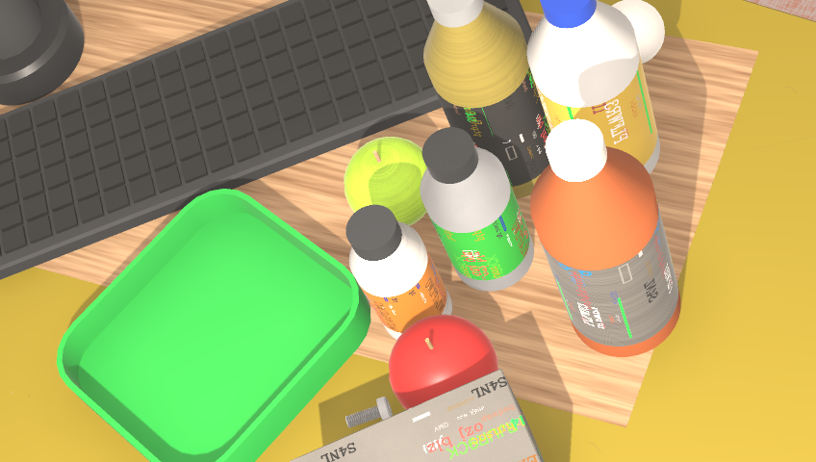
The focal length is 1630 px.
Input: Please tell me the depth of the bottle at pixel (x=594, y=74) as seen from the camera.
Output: Its depth is about 0.928 m.
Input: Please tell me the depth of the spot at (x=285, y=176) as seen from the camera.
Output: Its depth is about 1.101 m.
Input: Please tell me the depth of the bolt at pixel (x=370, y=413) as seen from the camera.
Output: Its depth is about 0.986 m.
